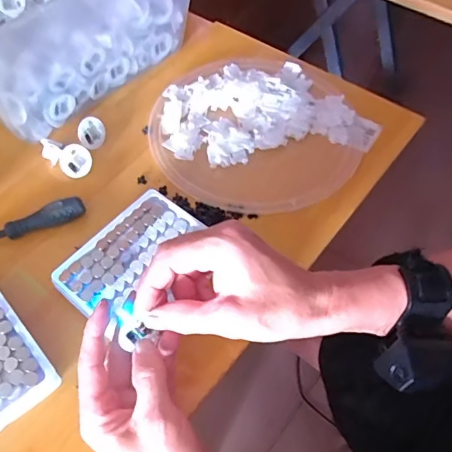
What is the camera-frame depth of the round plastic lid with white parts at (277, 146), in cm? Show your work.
Opposite edges: (147, 131), (381, 131)
Physical size parallel to the image plane: about 26.2 cm
Apparent size = 381 - 147 = 234 px
Focal length: about 450 px
Depth = focal length * physical size / apparent size = 450 * 26.2 / 234 = 50.4 cm
